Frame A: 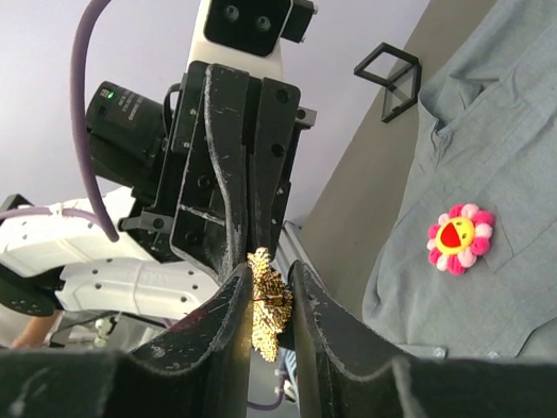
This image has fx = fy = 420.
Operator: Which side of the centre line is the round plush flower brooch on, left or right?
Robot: Right
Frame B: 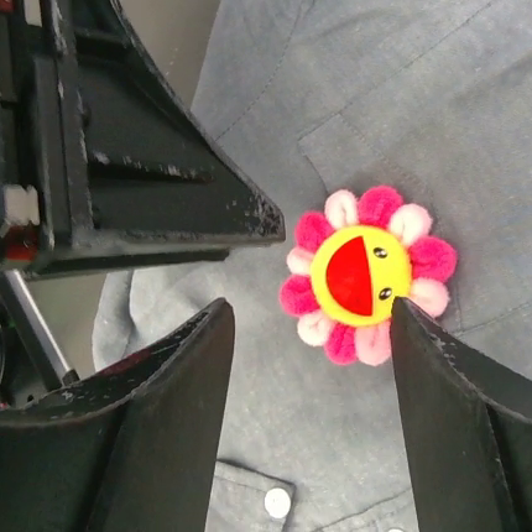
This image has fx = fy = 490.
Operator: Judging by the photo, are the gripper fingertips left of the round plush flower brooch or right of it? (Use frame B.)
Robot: Left
